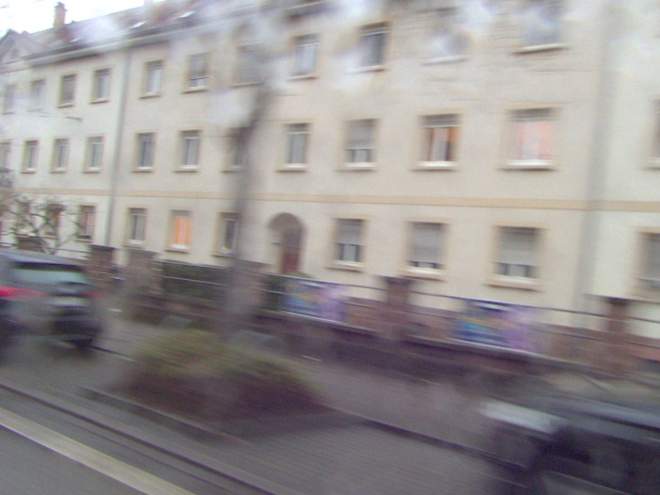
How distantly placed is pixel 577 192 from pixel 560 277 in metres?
2.08

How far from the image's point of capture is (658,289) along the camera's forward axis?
39.6 ft

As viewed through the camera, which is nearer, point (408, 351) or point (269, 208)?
point (408, 351)

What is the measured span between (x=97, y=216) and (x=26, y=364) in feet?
62.6

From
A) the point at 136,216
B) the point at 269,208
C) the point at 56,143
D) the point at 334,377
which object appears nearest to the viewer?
the point at 334,377

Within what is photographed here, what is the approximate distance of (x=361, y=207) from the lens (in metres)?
17.5

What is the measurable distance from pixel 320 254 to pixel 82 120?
15414mm

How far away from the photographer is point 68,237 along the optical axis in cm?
2719

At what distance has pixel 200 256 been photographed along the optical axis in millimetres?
21681

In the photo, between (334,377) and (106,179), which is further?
(106,179)

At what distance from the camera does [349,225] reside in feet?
58.5

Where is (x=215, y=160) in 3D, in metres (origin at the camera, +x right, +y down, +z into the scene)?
(-4.17, -3.05, 21.76)

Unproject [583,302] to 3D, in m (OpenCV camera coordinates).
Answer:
(6.14, 1.27, 13.01)

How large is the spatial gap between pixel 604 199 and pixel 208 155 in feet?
47.3

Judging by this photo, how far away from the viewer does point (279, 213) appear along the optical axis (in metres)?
19.5

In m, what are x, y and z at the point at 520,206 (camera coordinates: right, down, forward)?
(4.99, -1.04, 14.41)

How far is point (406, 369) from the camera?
910 cm

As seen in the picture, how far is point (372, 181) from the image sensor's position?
57.1 ft

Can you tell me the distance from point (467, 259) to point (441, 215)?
4.89 feet

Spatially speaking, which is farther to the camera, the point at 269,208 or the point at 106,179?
the point at 106,179

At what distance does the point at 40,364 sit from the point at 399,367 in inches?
207

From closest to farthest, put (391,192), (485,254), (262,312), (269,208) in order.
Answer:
(262,312) → (485,254) → (391,192) → (269,208)

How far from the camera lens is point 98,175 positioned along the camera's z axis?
26097mm
